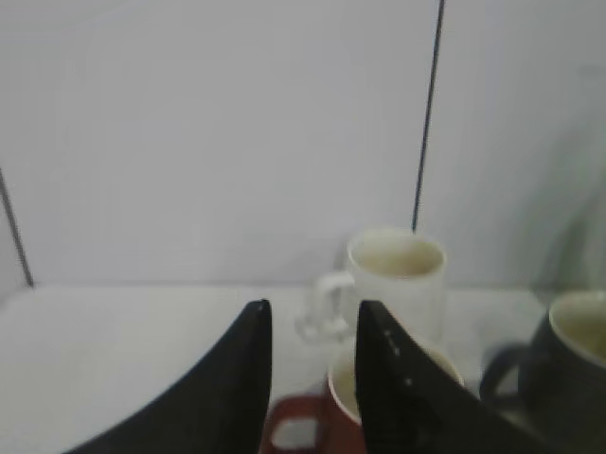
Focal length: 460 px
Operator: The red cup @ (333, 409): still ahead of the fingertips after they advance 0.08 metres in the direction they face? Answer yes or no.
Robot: yes
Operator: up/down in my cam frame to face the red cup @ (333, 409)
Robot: down
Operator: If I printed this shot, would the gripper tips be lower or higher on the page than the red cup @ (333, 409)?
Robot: higher
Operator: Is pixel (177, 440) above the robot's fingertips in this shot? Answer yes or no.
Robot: no
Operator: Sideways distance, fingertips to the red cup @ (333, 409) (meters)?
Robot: right: 0.013 metres
